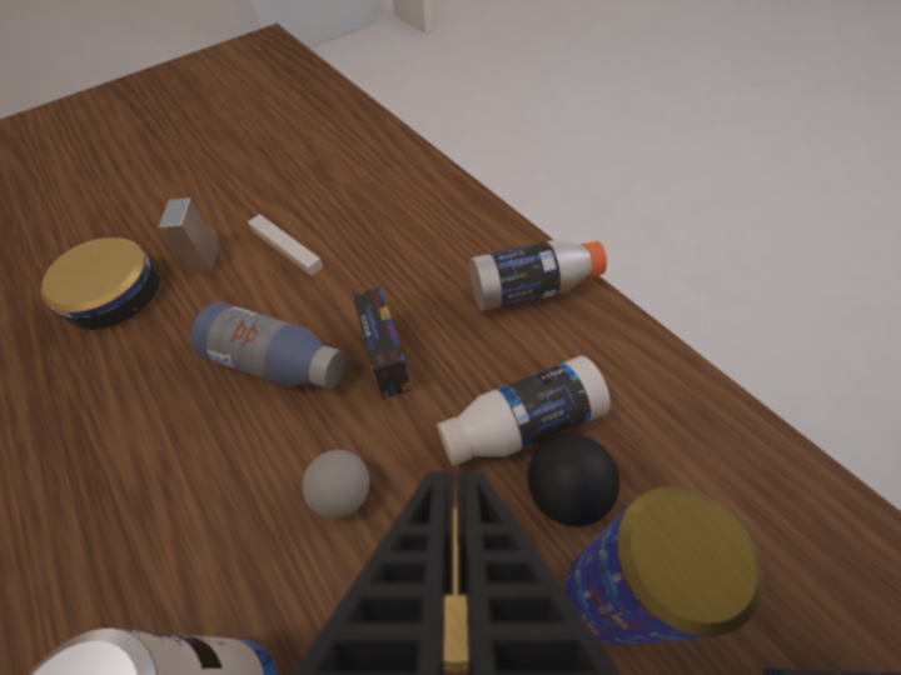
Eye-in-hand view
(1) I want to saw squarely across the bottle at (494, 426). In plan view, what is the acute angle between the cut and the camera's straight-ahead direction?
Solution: 22 degrees
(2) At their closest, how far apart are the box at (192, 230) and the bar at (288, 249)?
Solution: 34 millimeters
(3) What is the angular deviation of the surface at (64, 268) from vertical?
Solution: 90 degrees
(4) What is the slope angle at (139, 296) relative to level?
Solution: 90 degrees
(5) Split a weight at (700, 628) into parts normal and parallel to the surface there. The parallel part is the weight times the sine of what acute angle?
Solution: 45 degrees
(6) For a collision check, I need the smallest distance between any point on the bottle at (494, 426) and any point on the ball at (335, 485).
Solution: 54 millimeters
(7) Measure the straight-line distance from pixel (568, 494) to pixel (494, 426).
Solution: 62 millimeters
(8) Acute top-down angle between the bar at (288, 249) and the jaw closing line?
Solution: 42 degrees
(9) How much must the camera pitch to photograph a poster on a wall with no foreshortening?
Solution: 56 degrees
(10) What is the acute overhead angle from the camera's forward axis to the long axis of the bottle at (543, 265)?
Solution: 79 degrees
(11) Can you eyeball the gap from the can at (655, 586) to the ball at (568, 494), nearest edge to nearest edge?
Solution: 10 millimeters
